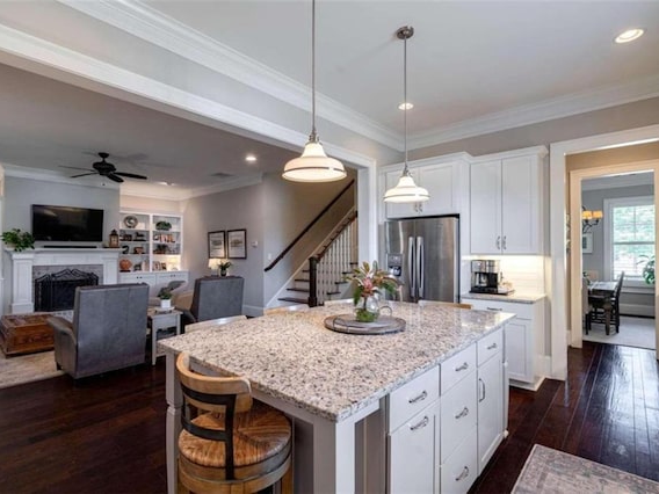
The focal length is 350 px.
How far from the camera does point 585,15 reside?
253 centimetres

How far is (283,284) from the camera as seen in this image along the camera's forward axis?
739 centimetres

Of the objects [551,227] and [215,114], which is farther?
[551,227]

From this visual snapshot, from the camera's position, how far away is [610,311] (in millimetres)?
5940

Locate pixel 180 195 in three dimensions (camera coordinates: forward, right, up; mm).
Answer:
(9225, -4002, 1380)

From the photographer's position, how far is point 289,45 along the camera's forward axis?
9.05ft

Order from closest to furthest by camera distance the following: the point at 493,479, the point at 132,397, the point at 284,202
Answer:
the point at 493,479
the point at 132,397
the point at 284,202

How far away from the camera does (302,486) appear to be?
4.98 feet

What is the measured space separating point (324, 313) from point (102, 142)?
14.3 ft

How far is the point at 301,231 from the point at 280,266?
97cm

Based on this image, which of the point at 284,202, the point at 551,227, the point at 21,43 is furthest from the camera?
the point at 284,202

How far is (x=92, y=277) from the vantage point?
23.6ft

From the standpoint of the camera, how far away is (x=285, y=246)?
24.5 feet

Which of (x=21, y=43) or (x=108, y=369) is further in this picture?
(x=108, y=369)

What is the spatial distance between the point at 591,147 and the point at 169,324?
17.4 feet

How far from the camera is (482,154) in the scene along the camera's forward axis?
450cm

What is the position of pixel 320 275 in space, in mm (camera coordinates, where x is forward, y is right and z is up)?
(6733, -179, -545)

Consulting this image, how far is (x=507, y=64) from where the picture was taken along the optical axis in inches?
124

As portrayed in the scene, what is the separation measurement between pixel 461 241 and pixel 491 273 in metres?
0.52

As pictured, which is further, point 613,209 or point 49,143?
point 613,209

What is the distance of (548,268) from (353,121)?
276cm

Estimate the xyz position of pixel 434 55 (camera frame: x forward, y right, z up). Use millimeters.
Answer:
(2955, 863, 1589)

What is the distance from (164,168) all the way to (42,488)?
18.6 feet
